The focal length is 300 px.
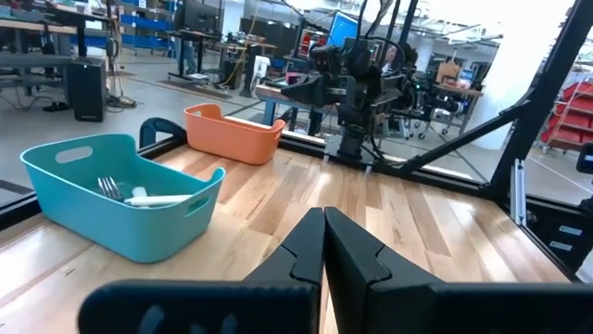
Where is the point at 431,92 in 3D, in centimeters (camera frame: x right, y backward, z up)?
(80.5, -181.1, 46.9)

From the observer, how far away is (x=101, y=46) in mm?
3883

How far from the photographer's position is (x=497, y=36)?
13.464ft

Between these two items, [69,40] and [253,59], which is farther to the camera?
[253,59]

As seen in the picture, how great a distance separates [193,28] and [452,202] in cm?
495.6

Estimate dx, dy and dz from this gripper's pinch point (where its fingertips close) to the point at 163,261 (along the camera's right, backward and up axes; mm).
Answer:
(-160, -221, -82)

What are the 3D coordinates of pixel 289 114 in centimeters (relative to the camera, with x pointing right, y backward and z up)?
(-8.4, -281.2, 51.5)

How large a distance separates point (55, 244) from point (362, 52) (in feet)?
1.898

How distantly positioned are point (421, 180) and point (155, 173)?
1.926ft

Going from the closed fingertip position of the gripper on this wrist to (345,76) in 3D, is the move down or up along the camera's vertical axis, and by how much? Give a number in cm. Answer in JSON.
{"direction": "up", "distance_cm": 19.6}

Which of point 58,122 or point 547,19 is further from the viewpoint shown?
point 547,19

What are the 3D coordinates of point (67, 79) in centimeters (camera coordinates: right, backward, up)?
(-232.4, -298.1, 90.7)

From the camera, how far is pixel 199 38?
4729 millimetres

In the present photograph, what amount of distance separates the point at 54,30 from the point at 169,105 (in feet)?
4.650

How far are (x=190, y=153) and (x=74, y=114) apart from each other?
339.6cm

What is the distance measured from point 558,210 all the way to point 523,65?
14.599 ft

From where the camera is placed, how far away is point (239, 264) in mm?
350

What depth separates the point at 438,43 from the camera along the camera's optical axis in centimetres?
437.2

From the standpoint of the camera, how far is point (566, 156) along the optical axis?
508.2cm

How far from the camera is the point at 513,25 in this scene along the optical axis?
4.005 metres

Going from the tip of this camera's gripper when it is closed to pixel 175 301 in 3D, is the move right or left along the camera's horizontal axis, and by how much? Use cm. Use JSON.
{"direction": "left", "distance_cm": 2.4}

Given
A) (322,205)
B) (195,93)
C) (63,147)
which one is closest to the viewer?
(63,147)

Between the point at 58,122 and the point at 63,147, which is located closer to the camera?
the point at 63,147

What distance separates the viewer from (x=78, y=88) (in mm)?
3035

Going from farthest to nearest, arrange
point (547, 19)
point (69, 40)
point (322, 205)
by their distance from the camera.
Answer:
point (547, 19) → point (69, 40) → point (322, 205)

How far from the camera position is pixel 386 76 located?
739mm

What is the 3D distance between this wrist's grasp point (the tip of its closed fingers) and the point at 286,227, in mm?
342
